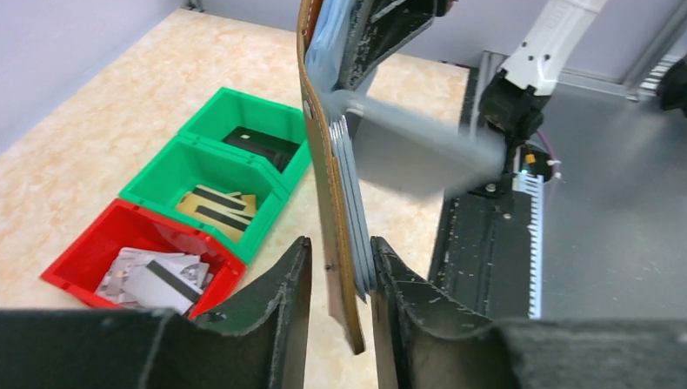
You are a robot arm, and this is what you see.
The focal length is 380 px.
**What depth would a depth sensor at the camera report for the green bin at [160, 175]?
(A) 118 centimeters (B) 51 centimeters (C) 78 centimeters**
B

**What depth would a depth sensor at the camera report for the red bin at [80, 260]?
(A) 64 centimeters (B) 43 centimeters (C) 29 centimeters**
B

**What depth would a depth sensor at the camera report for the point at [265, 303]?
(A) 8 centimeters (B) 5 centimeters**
A

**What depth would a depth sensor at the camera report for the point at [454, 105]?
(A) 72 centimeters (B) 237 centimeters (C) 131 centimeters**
A

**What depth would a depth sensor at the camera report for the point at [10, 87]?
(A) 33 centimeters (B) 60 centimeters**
B

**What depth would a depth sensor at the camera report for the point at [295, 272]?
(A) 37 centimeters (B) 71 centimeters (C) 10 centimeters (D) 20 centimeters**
C

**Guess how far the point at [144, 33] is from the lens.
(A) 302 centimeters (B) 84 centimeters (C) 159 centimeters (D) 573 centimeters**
B

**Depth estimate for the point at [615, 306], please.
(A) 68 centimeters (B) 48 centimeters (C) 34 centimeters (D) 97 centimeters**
B

